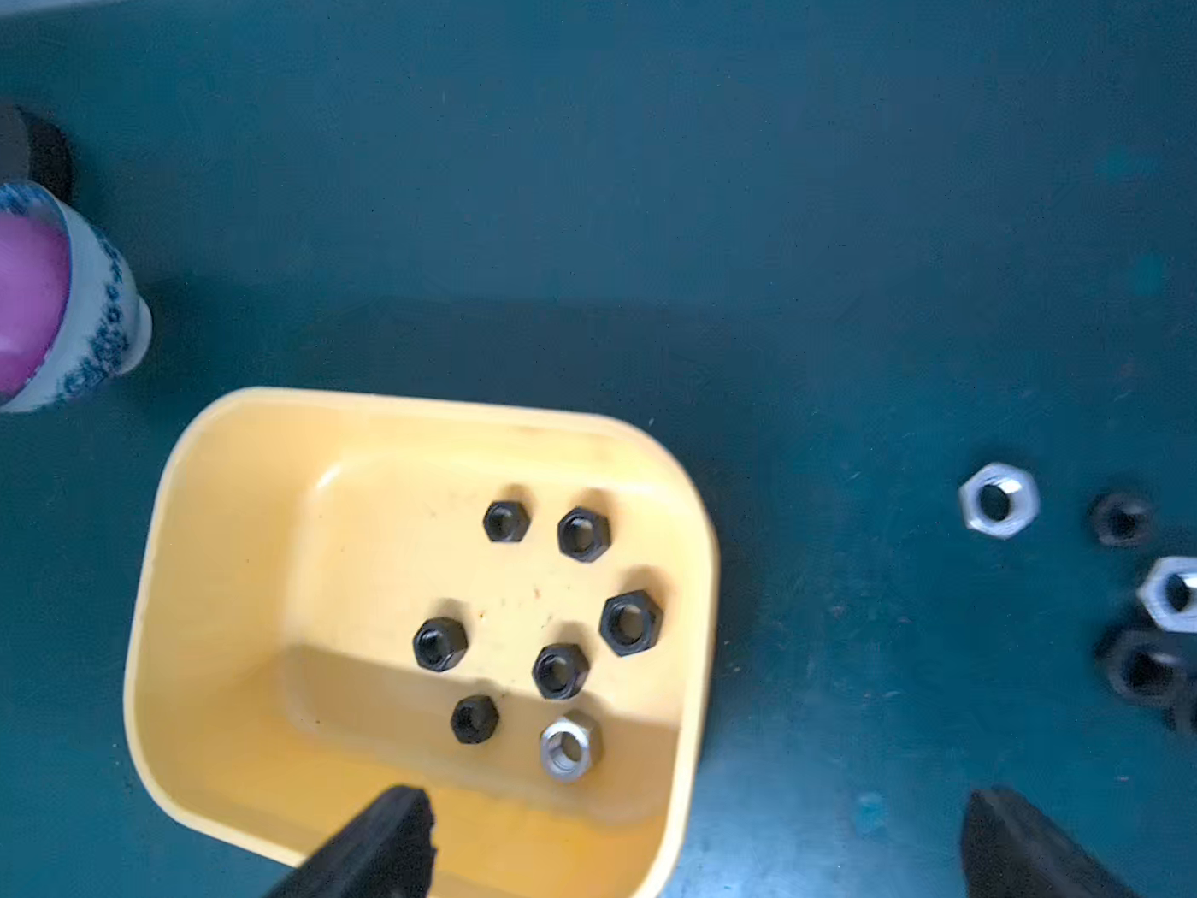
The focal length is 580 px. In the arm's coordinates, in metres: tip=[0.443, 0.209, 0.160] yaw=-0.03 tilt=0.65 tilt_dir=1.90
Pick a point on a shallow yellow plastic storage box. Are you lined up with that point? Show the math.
Shallow yellow plastic storage box: pixel (230, 574)
Spot straight below the gripper: (775, 685)
Gap right in the picture: about -0.247 m
Gap up in the picture: about 0.040 m
Picture right, in the arm's axes = (cos(yaw), sin(yaw)) = (cos(-0.03), sin(-0.03)) = (1.000, -0.030)
Picture up, in the arm's axes = (-sin(yaw), cos(yaw)) = (0.030, 1.000)
Move = gap right * picture right + gap up * picture up = -0.247 * (1.000, -0.030) + 0.040 * (0.030, 1.000) = (-0.246, 0.047) m
New position = tip + move = (0.443, 0.209) + (-0.246, 0.047) = (0.197, 0.256) m
Length of the move = sqrt((-0.246)^2 + 0.047^2) = 0.250 m
Lined up (within 0.02 m)? 0.250 >= 0.02, so no
